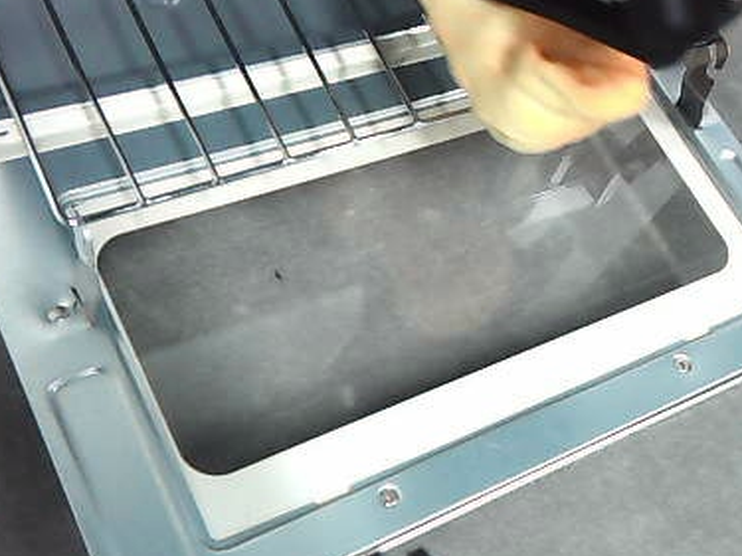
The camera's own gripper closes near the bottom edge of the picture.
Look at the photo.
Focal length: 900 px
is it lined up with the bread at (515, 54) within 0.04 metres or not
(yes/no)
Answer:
No
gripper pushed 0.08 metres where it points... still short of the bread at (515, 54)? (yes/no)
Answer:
Yes
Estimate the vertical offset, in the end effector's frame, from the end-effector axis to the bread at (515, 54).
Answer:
Up: 0.064 metres
